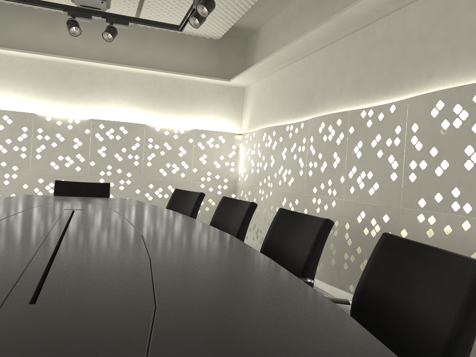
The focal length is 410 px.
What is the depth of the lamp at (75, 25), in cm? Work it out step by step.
Endpoints: (75, 10), (75, 36)
Real size ≈ 20.4 cm
Apparent size = 36 - 10 = 26 px
Depth = focal length × real size / apparent size = 410 × 20.4 / 26 = 321.7 cm
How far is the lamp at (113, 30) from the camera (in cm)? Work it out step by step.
Endpoints: (106, 22), (129, 22)
Real size ≈ 18.5 cm
Apparent size = 129 - 106 = 23 px
Depth = focal length × real size / apparent size = 410 × 18.5 / 23 = 329.8 cm
